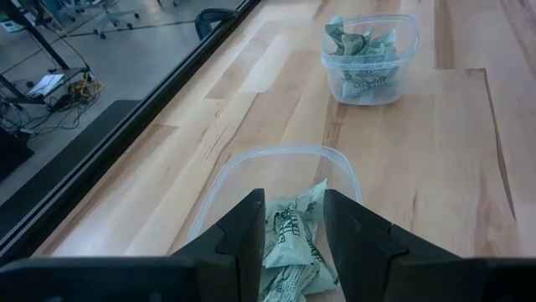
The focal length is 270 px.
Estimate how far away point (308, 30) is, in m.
0.412
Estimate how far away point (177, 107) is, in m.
0.351
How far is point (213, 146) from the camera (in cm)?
28.4
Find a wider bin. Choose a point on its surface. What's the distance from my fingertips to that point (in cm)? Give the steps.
Where the fingertips would meet: at (295, 201), depth ≈ 11.0 cm
Wider bin: at (343, 65), depth ≈ 23.2 cm
Forward = object depth − fingertip depth = 23.2 − 11.0 = 12.2 cm
Right of the fingertips ≈ 5.3 cm
Down from the fingertips ≈ -9.4 cm
Straight-line distance = √(forward² + right² + down²) = √(12.2² + 5.3² + (-9.4)²) = 16.3 cm
